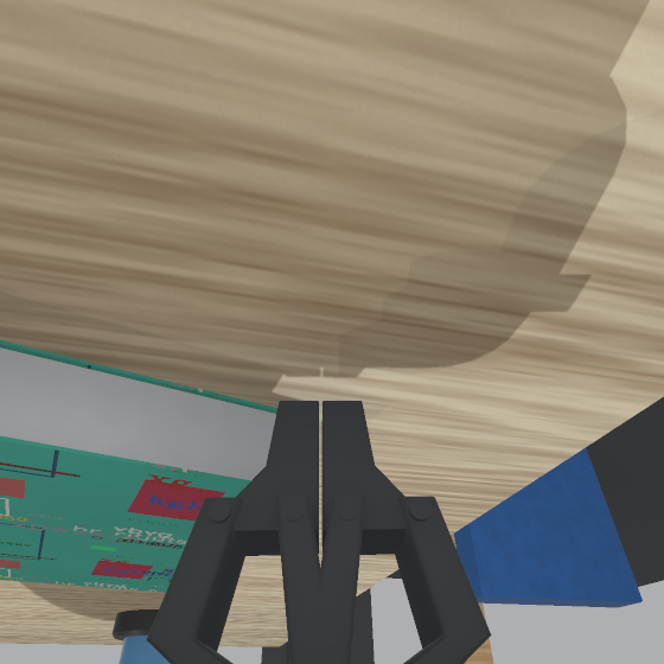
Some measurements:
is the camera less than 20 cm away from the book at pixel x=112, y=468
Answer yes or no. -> Yes.
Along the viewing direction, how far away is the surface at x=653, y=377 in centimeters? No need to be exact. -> 14 cm.
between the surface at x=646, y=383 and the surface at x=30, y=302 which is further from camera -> The surface at x=646, y=383.
